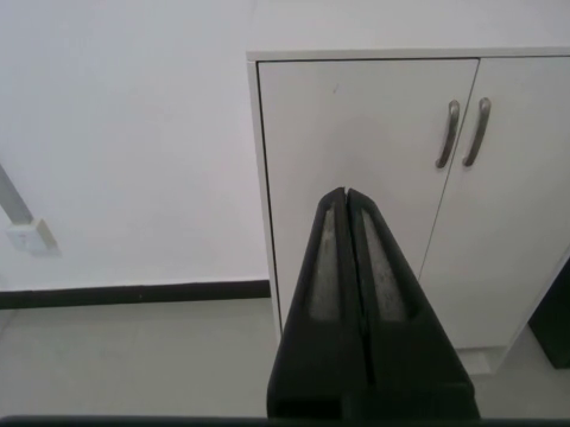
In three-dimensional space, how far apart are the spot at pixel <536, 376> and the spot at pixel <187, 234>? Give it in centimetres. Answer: Roughly 104.8 centimetres
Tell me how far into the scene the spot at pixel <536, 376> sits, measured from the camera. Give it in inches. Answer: Roughly 40.0 inches
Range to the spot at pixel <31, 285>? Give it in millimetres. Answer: Roughly 1197 millimetres
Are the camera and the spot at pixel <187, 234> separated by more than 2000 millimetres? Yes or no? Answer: No
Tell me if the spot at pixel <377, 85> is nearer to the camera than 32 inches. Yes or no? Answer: Yes
